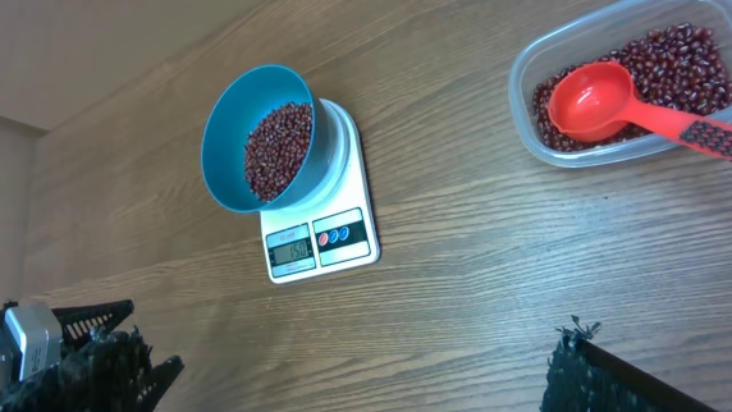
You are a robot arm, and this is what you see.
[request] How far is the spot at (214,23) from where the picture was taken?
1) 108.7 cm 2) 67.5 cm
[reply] 2
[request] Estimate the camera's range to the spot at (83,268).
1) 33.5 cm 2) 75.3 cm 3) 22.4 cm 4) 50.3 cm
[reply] 2
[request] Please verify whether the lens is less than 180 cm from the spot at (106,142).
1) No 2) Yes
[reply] 2
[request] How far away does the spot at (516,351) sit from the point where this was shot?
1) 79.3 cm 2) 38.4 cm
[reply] 2
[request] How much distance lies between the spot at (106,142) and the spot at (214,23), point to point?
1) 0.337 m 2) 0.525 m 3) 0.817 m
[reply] 1
